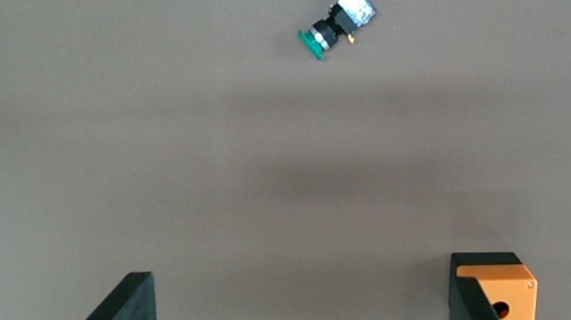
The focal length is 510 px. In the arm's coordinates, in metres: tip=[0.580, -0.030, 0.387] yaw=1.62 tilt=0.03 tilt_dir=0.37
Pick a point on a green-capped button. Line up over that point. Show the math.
Green-capped button: at (337, 25)
Spot straight below the gripper: (323, 106)
Offset right in the image: about 0.016 m
Offset up in the image: about 0.087 m
Image right, in the arm's axes = (cos(yaw), sin(yaw)) = (cos(1.62), sin(1.62)) = (-0.049, 0.999)
Image up, in the arm's axes = (-sin(yaw), cos(yaw)) = (-0.999, -0.049)
Move = offset right * image right + offset up * image up = 0.016 * (-0.049, 0.999) + 0.087 * (-0.999, -0.049) = (-0.088, 0.012) m
Target = tip + move = (0.580, -0.030) + (-0.088, 0.012) = (0.492, -0.018) m
Length of the move = sqrt((-0.088)^2 + 0.012^2) = 0.089 m
Lined up before moving (within 0.02 m)? 0.089 >= 0.02, so no
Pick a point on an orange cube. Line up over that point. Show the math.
Orange cube: at (500, 292)
Spot straight below the gripper: (323, 106)
Offset right in the image: about 0.186 m
Offset up in the image: about -0.193 m
Image right, in the arm's axes = (cos(yaw), sin(yaw)) = (cos(1.62), sin(1.62)) = (-0.049, 0.999)
Image up, in the arm's axes = (-sin(yaw), cos(yaw)) = (-0.999, -0.049)
Move = offset right * image right + offset up * image up = 0.186 * (-0.049, 0.999) + (-0.193) * (-0.999, -0.049) = (0.184, 0.195) m
Target = tip + move = (0.580, -0.030) + (0.184, 0.195) = (0.764, 0.165) m
Length of the move = sqrt(0.184^2 + 0.195^2) = 0.268 m
Lined up before moving (within 0.02 m)? 0.268 >= 0.02, so no
